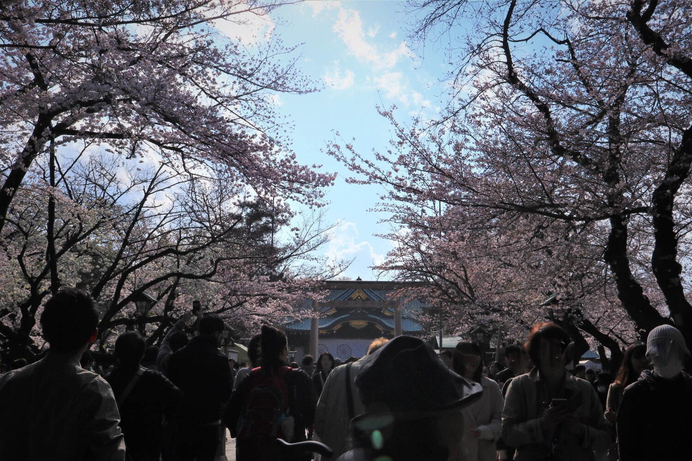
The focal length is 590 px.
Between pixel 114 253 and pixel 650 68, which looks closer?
pixel 650 68

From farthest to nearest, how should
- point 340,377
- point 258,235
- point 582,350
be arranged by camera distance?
point 258,235, point 582,350, point 340,377

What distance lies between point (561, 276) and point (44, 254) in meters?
15.0

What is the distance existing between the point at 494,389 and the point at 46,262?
1481 cm

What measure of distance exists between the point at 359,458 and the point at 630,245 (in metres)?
16.1

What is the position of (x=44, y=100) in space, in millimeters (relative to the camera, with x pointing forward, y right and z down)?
(8422, -4295, -1854)

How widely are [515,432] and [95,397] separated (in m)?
2.26

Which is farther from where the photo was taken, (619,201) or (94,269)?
(94,269)

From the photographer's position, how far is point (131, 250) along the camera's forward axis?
1927 cm

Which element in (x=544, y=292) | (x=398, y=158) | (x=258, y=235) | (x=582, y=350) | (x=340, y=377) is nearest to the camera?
(x=340, y=377)

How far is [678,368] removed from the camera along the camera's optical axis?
10.8ft

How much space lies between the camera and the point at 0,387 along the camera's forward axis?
2.29 metres

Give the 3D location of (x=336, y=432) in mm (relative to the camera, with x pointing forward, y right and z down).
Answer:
(3002, -50, 1026)

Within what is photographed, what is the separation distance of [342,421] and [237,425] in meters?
1.58

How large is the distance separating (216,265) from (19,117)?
9.18 metres

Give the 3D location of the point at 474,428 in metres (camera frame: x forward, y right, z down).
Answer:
(3.40, 0.74, 1.14)

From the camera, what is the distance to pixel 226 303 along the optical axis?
25.3 meters

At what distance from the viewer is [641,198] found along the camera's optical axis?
9.89 metres

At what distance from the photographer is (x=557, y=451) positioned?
3.29 meters

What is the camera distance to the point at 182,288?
23.8 metres

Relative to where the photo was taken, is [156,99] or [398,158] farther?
[398,158]

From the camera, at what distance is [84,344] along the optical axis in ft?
7.96

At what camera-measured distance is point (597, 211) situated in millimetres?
9477
